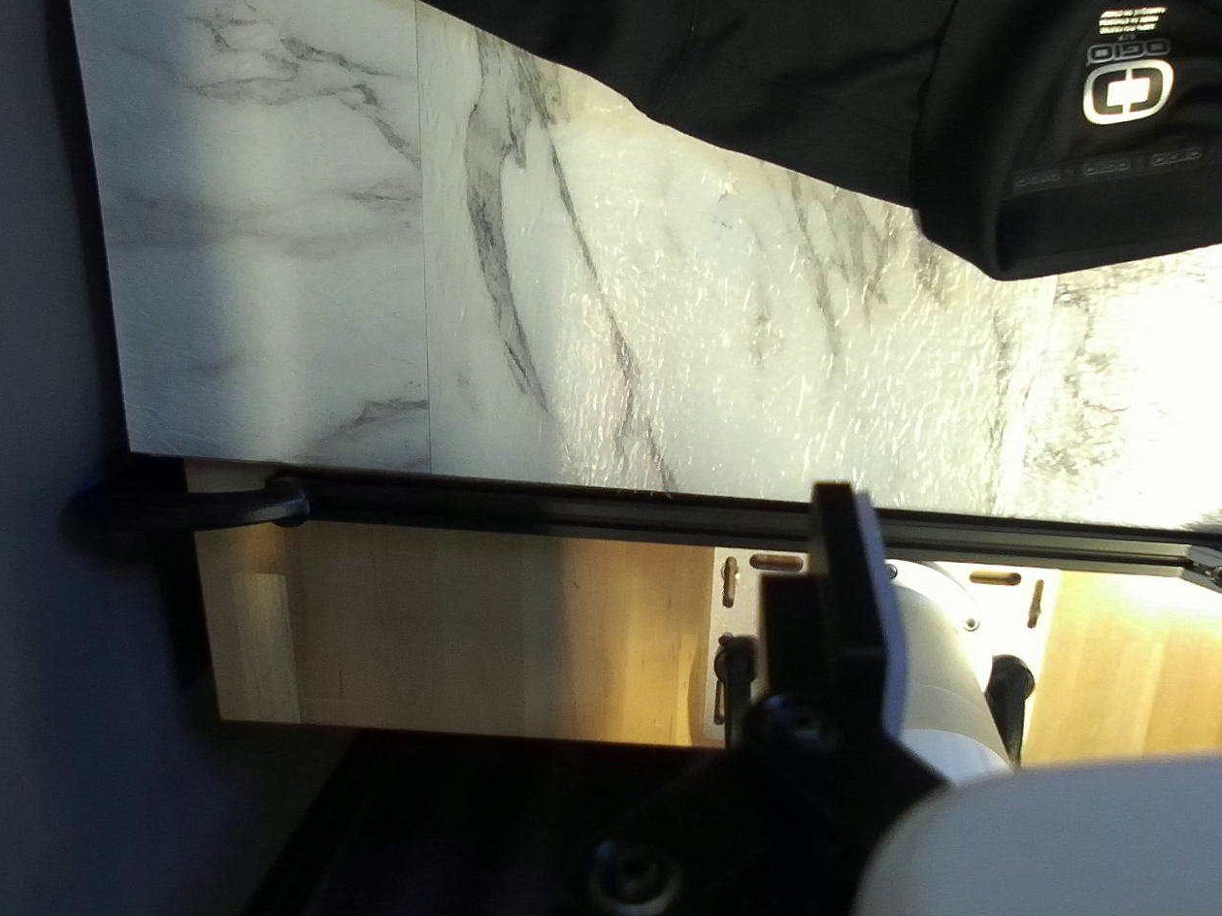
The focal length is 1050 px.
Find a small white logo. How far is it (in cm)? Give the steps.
Location: (1129, 84)
Edges: (1083, 96), (1171, 86)
Size in pixels = √((1171 - 1083)² + (96 - 86)²) = 89 px
Actual size ≈ 3.9 cm
Depth = focal length · actual size / size in pixels = 1050 · 3.9 / 89 = 46.0 cm
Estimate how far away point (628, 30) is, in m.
0.457
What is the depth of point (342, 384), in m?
0.534
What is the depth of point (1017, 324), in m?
0.515
